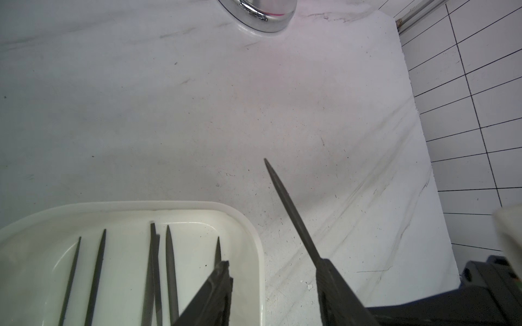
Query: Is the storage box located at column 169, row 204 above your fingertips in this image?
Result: yes
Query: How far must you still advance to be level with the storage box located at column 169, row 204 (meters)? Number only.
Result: 0.086
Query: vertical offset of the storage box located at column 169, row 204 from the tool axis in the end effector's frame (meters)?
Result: down: 0.030
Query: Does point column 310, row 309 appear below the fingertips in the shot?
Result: yes
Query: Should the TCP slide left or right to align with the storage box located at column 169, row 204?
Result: left
